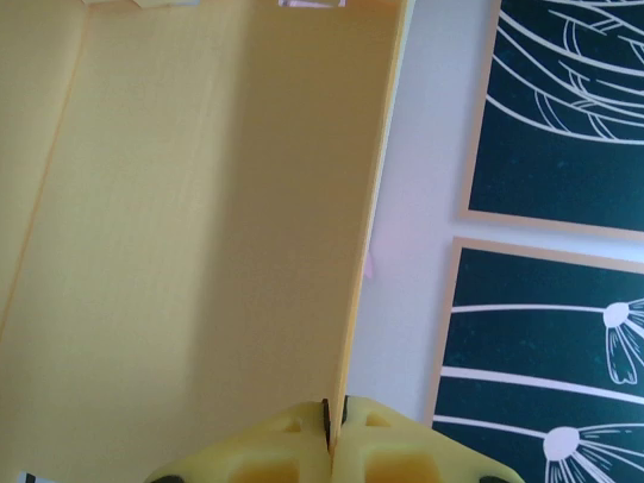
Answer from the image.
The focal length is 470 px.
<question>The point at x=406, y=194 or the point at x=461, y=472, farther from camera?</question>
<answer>The point at x=406, y=194</answer>
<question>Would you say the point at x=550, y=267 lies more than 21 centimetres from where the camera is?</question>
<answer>Yep</answer>
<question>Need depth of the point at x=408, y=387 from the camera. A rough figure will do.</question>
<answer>55 centimetres</answer>
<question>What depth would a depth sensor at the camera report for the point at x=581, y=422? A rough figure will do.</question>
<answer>49 centimetres</answer>
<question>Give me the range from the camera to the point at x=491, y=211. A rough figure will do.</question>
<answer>53 centimetres</answer>
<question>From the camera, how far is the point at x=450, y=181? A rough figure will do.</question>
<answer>54 centimetres</answer>
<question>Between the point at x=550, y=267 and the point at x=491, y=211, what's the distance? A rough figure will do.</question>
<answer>9 centimetres</answer>
